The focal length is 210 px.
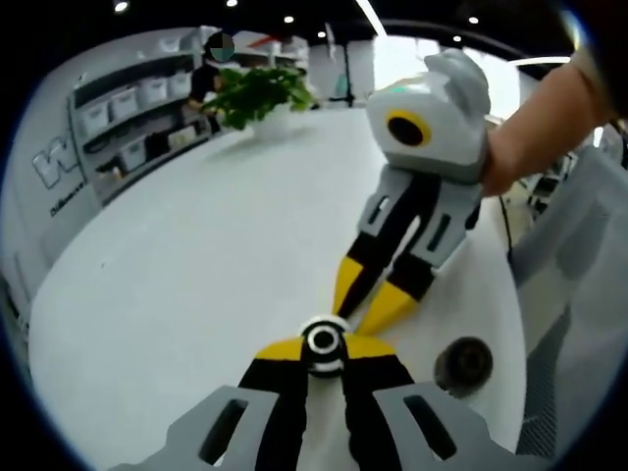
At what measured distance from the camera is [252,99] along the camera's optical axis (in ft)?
1.713

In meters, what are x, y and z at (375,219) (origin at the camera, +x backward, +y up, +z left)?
(-0.151, 0.017, -0.040)

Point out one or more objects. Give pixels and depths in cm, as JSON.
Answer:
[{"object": "wheel", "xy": [323, 340], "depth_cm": 12.7}]

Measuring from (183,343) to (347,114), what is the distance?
1356mm

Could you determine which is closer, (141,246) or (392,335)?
(392,335)

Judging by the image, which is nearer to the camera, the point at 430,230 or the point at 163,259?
the point at 430,230

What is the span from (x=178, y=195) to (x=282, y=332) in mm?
425

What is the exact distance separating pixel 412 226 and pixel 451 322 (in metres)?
0.125

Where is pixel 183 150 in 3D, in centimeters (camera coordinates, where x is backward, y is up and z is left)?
(-186.9, 105.5, 159.0)

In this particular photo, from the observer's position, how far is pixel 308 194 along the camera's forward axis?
30.8 cm

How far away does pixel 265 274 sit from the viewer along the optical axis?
0.195 m

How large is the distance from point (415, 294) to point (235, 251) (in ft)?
0.627

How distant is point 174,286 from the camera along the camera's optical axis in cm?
18.8

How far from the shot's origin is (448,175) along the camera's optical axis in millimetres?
113

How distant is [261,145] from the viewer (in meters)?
0.620

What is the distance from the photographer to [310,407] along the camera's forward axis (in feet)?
0.335

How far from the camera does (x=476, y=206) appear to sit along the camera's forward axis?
10.3 cm

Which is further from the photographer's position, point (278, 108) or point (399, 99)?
point (278, 108)
